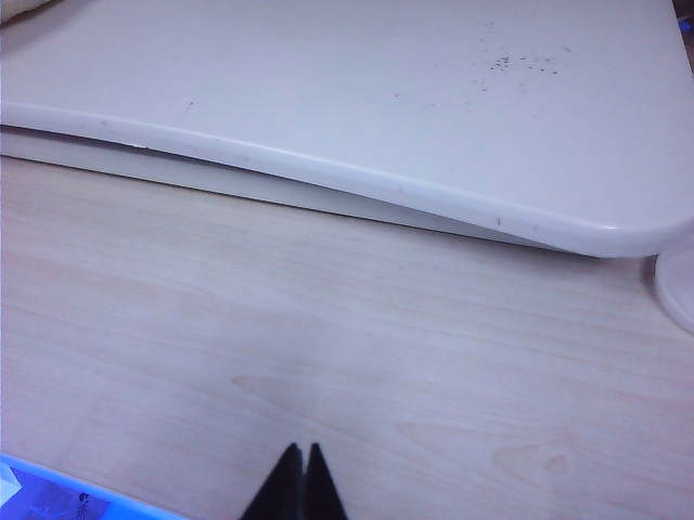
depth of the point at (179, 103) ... 28 cm
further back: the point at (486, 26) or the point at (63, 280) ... the point at (486, 26)
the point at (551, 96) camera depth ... 26 cm
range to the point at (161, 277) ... 27 cm
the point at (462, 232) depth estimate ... 24 cm
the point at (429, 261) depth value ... 26 cm
